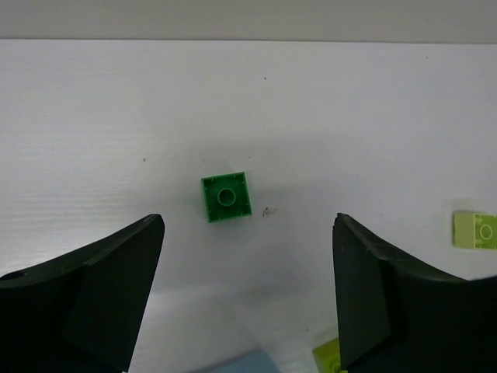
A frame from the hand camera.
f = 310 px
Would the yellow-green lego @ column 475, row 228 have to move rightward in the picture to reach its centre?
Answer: no
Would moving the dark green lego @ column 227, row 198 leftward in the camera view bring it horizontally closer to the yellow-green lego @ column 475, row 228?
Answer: no
